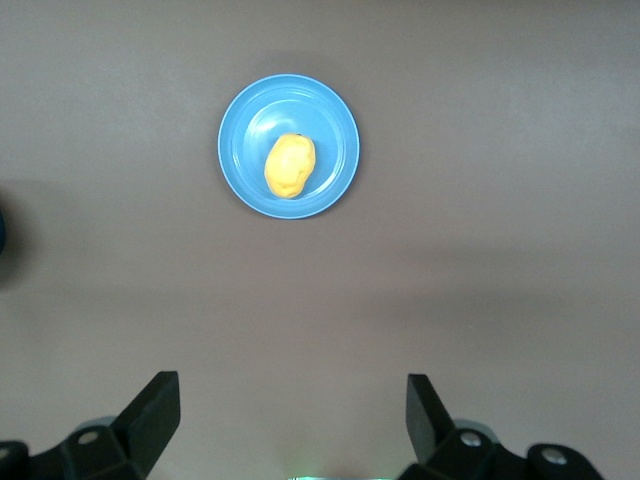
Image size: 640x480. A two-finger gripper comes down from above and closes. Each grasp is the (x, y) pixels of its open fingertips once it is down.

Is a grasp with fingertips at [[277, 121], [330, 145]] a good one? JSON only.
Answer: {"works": false, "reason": "slips"}

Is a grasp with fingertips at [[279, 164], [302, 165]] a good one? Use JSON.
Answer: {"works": false, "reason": "too_narrow"}

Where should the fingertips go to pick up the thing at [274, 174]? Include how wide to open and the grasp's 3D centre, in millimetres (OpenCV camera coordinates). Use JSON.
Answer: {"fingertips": [[263, 151], [316, 179]], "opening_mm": 84, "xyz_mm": [-46, -109, 553]}

